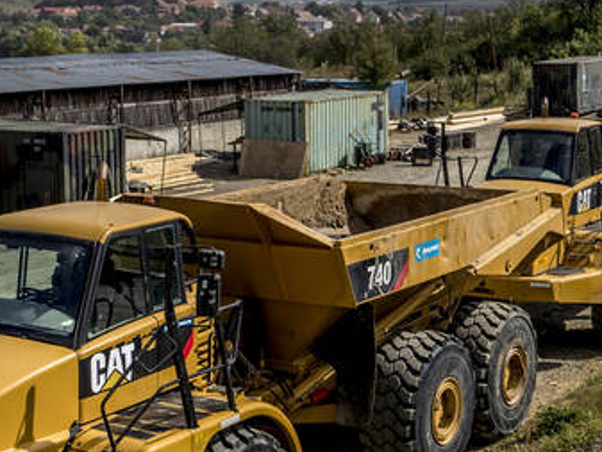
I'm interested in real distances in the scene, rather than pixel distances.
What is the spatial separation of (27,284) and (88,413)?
1013 mm

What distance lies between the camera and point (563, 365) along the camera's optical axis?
1337cm

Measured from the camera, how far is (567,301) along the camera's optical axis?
1203 cm

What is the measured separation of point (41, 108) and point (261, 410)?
89.3ft

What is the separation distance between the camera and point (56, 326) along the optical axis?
7414 millimetres

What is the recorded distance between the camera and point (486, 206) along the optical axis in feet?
36.0

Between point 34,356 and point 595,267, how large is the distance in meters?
7.54

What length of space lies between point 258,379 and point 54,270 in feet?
7.48

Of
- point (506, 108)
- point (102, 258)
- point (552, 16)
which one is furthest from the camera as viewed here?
point (552, 16)

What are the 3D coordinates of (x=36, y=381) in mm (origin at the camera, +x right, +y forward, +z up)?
(-1648, 6997, -971)

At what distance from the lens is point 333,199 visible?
39.5 feet

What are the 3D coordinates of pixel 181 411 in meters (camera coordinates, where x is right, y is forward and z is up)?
(-0.82, 7.64, -1.28)

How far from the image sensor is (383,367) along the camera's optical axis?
31.0 ft

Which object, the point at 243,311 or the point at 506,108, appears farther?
the point at 506,108

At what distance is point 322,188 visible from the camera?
11886 millimetres

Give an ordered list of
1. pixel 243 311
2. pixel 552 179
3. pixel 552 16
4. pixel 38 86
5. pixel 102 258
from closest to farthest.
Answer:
1. pixel 102 258
2. pixel 243 311
3. pixel 552 179
4. pixel 38 86
5. pixel 552 16

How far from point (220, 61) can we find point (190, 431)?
38.3 m

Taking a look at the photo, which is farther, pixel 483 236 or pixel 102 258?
pixel 483 236

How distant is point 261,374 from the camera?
30.4 ft

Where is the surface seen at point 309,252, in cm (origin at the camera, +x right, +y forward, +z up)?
(8, 879, -21)

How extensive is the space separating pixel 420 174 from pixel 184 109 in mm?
9946

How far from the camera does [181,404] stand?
7.77 metres

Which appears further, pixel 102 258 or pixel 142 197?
pixel 142 197
